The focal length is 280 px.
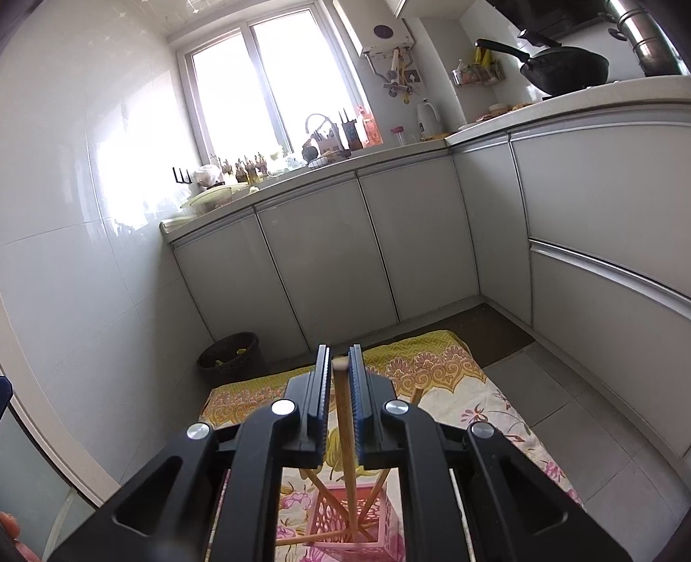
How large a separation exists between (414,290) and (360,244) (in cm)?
30.6

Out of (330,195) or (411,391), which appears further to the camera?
(330,195)

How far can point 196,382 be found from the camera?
0.88m

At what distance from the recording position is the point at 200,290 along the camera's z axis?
1.05 metres

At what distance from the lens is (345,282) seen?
3.617 ft

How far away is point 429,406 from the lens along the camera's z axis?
0.42 m

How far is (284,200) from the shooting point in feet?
3.25

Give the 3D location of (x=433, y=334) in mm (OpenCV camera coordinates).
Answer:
(206, 123, 613)

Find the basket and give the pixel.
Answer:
[355, 522]

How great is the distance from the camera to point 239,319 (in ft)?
3.63

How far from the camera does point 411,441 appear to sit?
0.06 m

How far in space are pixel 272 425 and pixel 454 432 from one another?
0.06m

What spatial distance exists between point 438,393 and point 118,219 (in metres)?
1.04

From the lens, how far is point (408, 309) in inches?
46.04

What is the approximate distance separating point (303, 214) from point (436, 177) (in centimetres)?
54.6

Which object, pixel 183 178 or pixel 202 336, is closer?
pixel 202 336

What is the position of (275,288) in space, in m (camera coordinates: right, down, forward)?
(-0.280, 0.031, 1.083)

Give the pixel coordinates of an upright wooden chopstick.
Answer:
(343,437)

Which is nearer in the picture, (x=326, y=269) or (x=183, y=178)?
(x=326, y=269)
